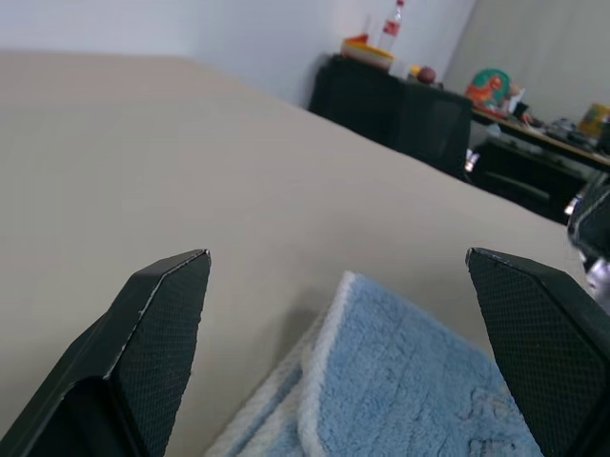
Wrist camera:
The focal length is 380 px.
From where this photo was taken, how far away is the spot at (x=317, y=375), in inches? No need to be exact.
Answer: Maybe 7 inches.
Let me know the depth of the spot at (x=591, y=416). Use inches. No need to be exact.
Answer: I'd say 2 inches.
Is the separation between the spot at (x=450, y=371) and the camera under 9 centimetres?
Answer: no
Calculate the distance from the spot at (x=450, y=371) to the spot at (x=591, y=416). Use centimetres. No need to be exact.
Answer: It's about 17 centimetres.
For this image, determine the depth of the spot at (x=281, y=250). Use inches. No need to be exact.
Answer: Roughly 11 inches from the viewpoint.
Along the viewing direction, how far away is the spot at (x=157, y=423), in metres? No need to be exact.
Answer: The depth is 0.07 metres.
